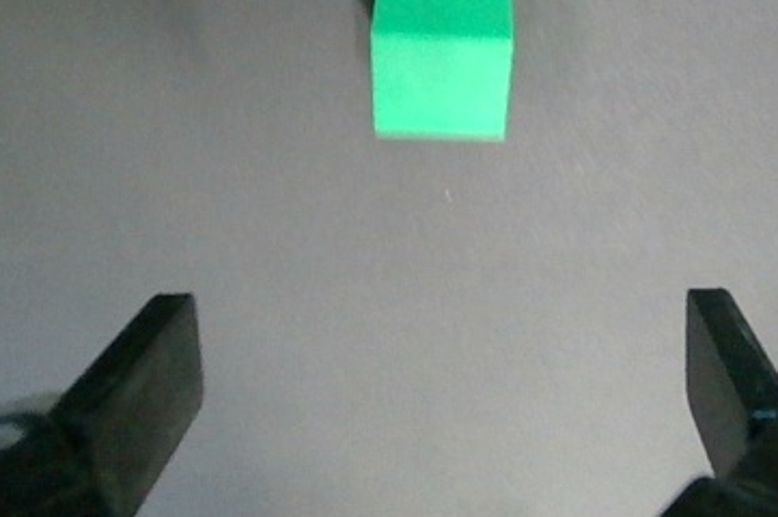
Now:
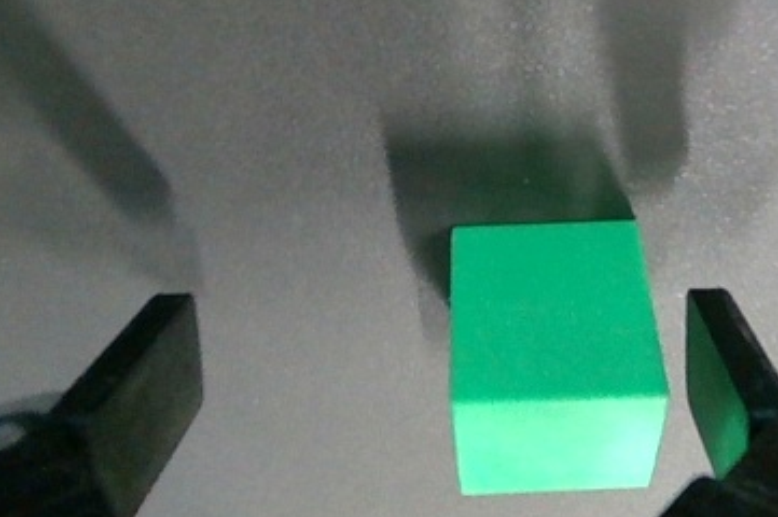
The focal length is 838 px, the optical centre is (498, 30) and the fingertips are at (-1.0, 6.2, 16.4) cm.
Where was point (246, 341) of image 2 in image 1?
[229, 43]
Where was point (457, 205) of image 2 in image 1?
out of view
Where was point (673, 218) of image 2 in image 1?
out of view
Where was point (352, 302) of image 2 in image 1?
[306, 14]
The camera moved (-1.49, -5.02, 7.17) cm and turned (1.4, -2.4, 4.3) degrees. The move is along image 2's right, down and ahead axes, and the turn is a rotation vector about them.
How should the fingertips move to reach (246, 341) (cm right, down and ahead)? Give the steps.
In image 1: (229, 43)
Lens distortion: small
With the camera's turn undone = (229, 43) rotated by (-1.4, 2.4, -4.3) degrees = (269, 82)
Shift in y = 82 − 341 = -259 px
Pixels from centre = 82 − 30 = 52 px
Depth = (focal length × move down − pixels from centre × move ahead) / shift = (838 × (-5.02) − 52 × 7.17) / (-259) = (-4206.76 − 372.84) / (-259) = -4579.6 / (-259) = 17.7 cm
Right of the camera = (x − centre x) × depth / focal length = (246 − 498) × 17.7 / 838 = -5.3 cm
Down from the camera = (y − centre y) × depth / focal length = (341 − 30) × 17.7 / 838 = 6.6 cm
Offset = (right, down, depth) − fingertips = (-5.3, 6.6, 17.7) − (-1.0, 6.2, 16.4) = (-4.3, 0.4, 1.3) cm
If I closed now, would that point be between the fingertips? maybe
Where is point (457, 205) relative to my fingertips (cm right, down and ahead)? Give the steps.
In image 1: out of view, so can't triangulate
Estimated depth ≈ 15.1 cm
Right of the camera = (x − centre x) × depth / focal length = (457 − 498) × 15.1 / 838 = -0.7 cm
Down from the camera = (y − centre y) × depth / focal length = (205 − 30) × 15.1 / 838 = 3.2 cm
Offset = (right, down, depth) − fingertips = (-0.7, 3.2, 15.1) − (-1.0, 6.2, 16.4) = (0.3, -3.0, -1.3) cm
If I closed now, would that point be between the fingertips? no
